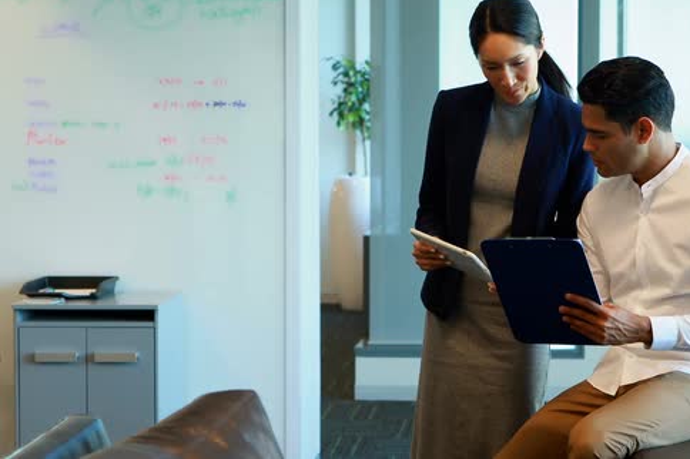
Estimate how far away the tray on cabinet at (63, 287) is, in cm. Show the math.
Edges: (21, 287), (115, 287)
Real size ≈ 34.1 cm
Size in the image = 115 - 21 = 94 px
Focal length ≈ 1120 px
Distance from the camera = focal length × real size / size in the image = 1120 × 34.1 / 94 = 406.3 cm
